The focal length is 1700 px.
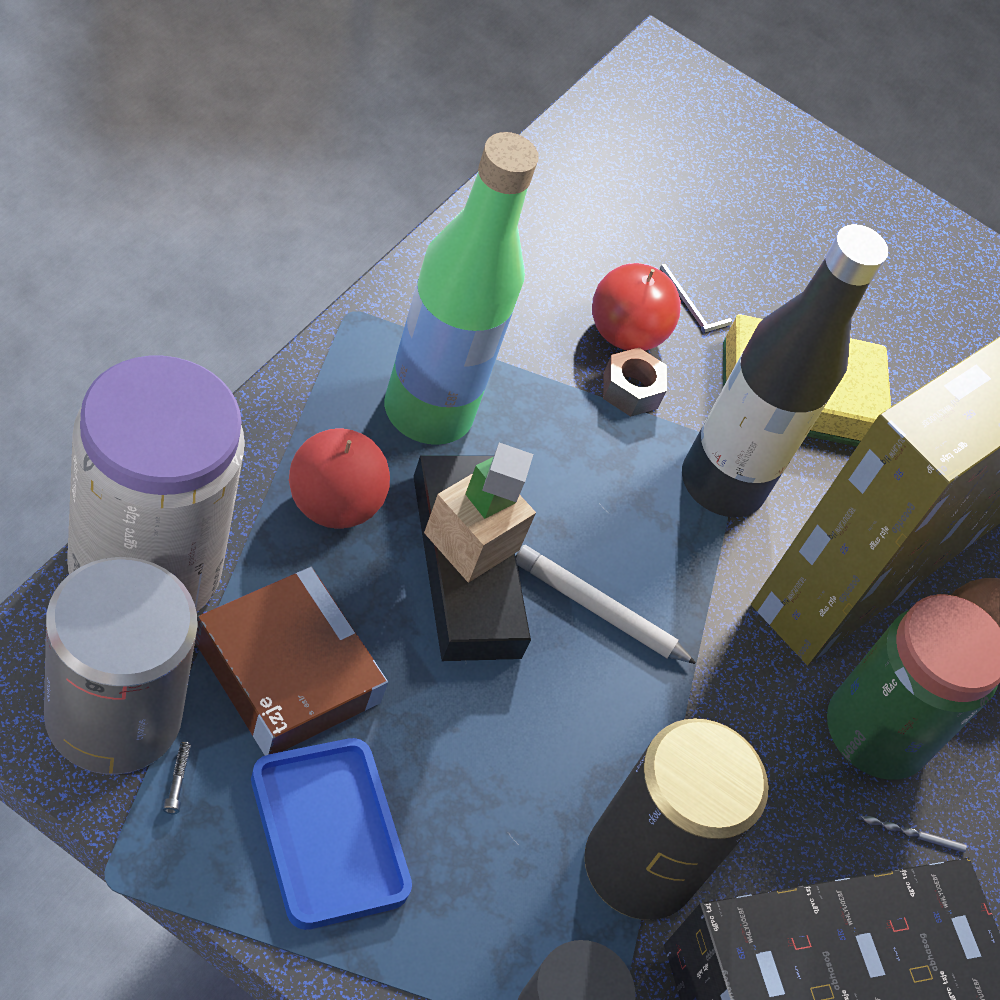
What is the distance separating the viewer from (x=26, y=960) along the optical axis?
147.3 cm

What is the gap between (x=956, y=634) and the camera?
956mm

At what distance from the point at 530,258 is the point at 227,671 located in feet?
1.352

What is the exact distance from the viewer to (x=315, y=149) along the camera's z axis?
210.2 cm

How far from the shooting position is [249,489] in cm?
104.1

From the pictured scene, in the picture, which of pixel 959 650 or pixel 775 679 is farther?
pixel 775 679

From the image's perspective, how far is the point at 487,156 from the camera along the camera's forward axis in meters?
0.916

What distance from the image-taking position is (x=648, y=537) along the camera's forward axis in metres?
1.088

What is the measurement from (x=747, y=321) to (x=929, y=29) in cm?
154.9

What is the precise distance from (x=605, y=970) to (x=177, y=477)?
0.331m

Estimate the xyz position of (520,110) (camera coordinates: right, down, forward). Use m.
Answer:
(0.027, -0.511, 2.228)

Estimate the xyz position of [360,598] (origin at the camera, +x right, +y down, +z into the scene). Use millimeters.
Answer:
(-83, 59, 1014)

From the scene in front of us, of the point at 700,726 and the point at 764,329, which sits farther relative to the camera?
the point at 764,329

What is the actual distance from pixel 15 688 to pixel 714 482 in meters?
0.449

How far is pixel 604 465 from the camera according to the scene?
1.113m

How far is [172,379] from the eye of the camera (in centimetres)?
88.9

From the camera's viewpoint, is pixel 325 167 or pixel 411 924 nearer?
pixel 411 924
